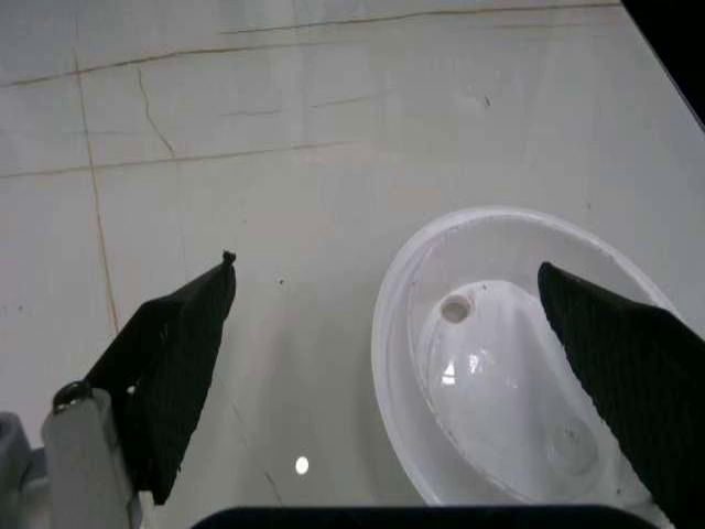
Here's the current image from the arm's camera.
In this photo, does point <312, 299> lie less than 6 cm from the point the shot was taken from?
No.
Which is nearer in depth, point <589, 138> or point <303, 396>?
Point <303, 396>.
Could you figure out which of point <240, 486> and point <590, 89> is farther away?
Point <590, 89>.
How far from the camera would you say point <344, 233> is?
~15.6 cm.
